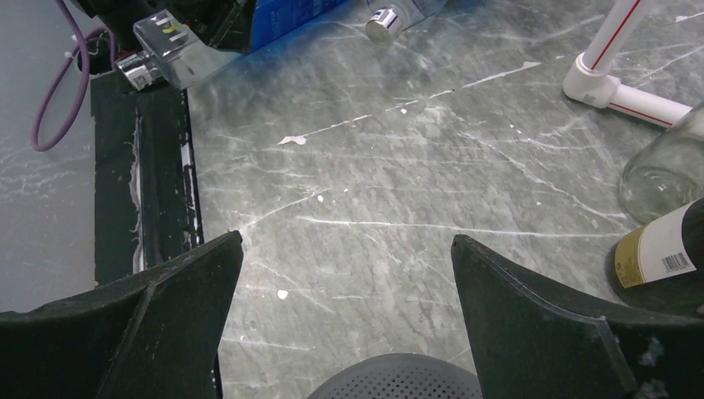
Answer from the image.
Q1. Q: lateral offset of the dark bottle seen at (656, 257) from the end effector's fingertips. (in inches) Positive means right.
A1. 8.8

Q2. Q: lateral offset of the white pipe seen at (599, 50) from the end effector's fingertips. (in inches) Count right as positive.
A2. 9.2

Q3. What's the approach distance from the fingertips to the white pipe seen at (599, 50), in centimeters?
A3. 24.5

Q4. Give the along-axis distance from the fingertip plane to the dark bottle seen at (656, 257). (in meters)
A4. 0.055

